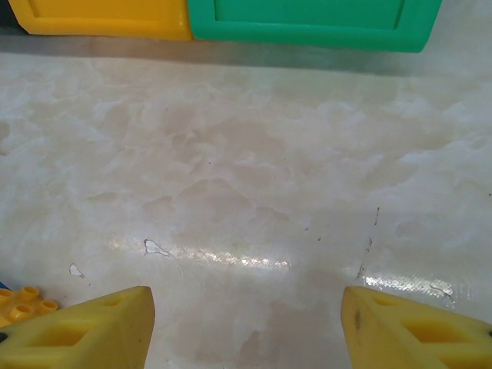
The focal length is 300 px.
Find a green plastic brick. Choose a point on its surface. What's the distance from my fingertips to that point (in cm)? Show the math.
Where the fingertips would meet: at (248, 302), depth ≈ 9.3 cm
Green plastic brick: at (377, 24), depth ≈ 14.2 cm
Ahead = object depth − fingertip depth = 14.2 − 9.3 = 4.9 cm
Right of the fingertips ≈ 6.1 cm
Down from the fingertips ≈ -11.2 cm
Total distance = √(ahead² + right² + down²) = √(4.9² + 6.1² + (-11.2)²) = 13.7 cm
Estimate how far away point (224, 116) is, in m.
0.186
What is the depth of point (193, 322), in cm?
16.0
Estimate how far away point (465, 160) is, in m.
0.152
